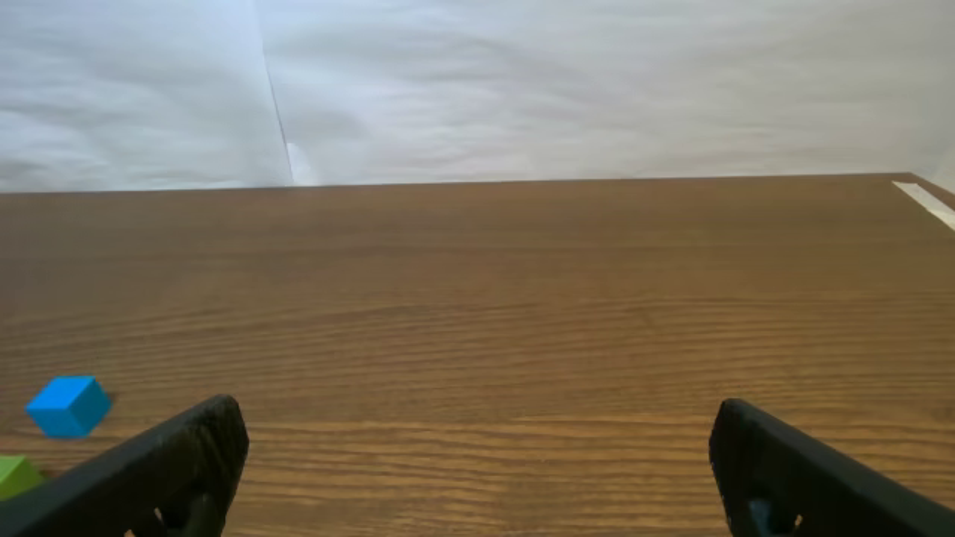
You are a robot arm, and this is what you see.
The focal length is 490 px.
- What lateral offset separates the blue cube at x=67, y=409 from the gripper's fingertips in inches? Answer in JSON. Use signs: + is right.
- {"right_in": -10}
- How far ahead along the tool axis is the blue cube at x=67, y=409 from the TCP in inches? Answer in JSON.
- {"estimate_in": 6}
